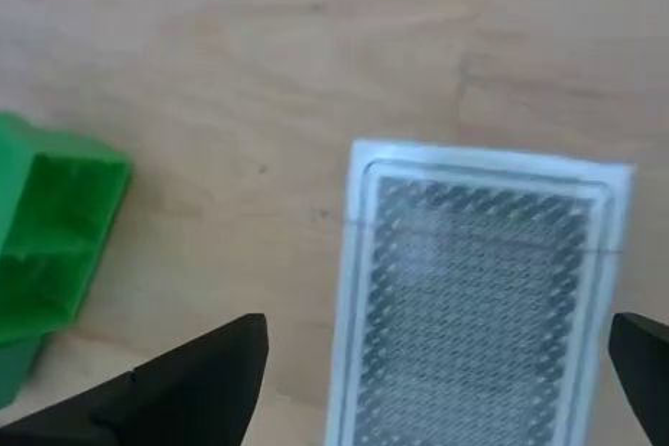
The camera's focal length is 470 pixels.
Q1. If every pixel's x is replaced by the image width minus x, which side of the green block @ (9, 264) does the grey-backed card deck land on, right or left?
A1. left

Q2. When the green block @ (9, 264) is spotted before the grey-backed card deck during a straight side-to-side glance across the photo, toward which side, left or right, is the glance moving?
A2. right

